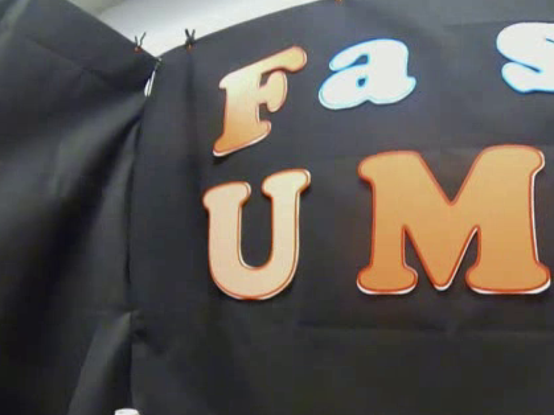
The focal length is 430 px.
i need the depth for pixel (284, 115)
Answer in cm. Digits only. -> 98.5
i need the depth for pixel (528, 267)
Answer in cm. Digits only. -> 60.1
i need the depth for pixel (324, 333)
Answer in cm. Digits only. -> 74.8
i need the depth for pixel (475, 83)
Answer in cm. Digits only. -> 77.5
i need the depth for pixel (110, 168)
Answer in cm. Digits only. -> 113.9
